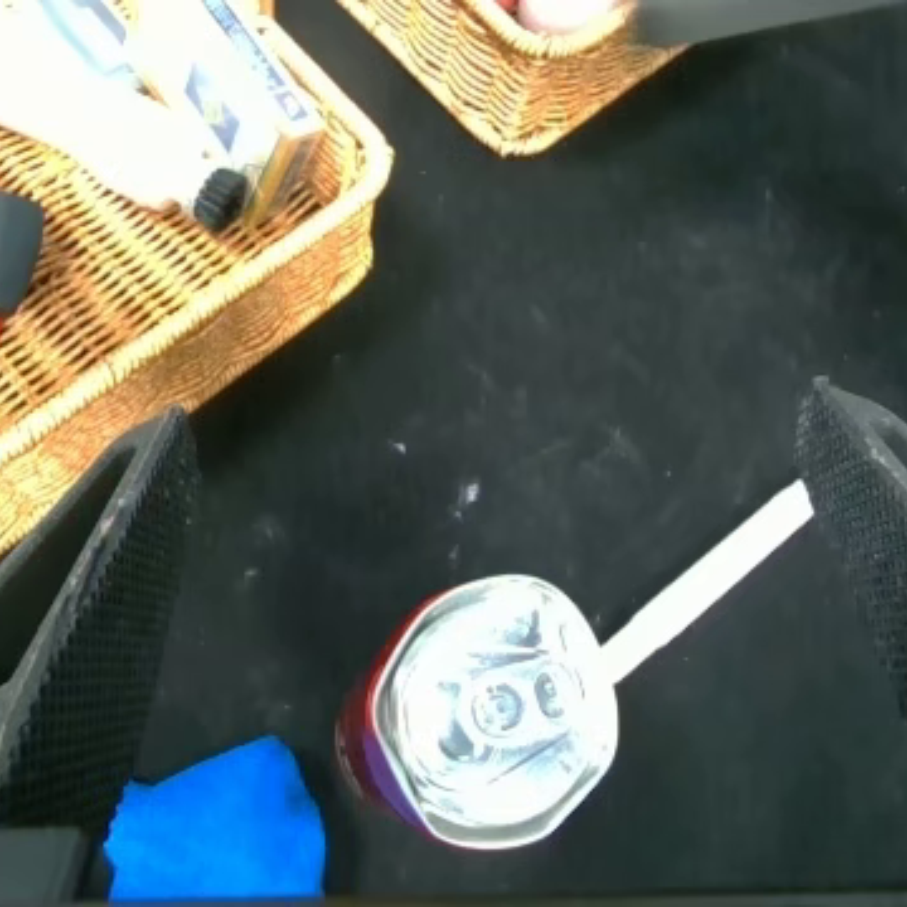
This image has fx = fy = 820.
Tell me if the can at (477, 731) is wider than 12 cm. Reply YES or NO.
NO
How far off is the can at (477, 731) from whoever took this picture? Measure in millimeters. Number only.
166
